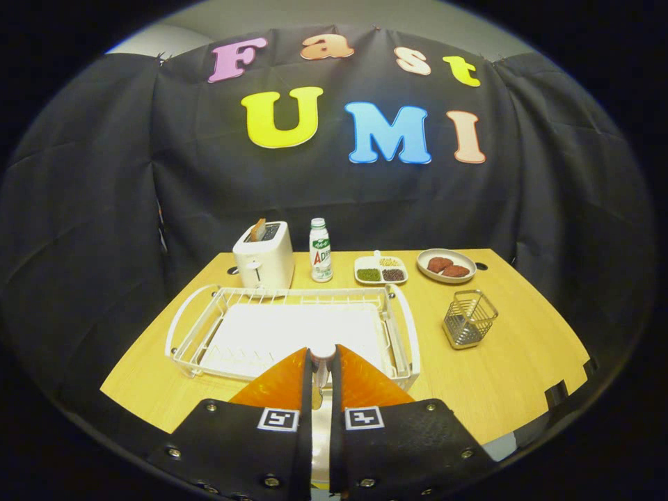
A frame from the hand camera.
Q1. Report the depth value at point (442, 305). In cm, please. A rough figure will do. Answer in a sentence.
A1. From the viewpoint of this photo, point (442, 305) is 49 cm away.

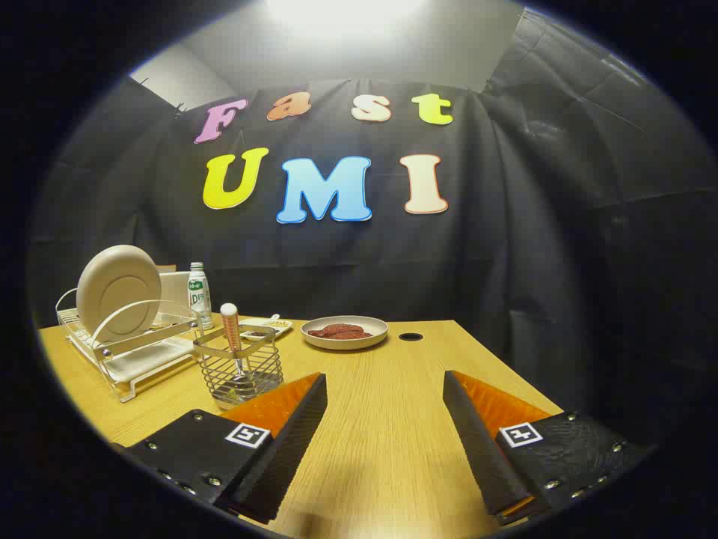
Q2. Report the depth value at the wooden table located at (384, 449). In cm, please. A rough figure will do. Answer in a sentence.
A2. From the viewpoint of this photo, the wooden table located at (384, 449) is 16 cm away.

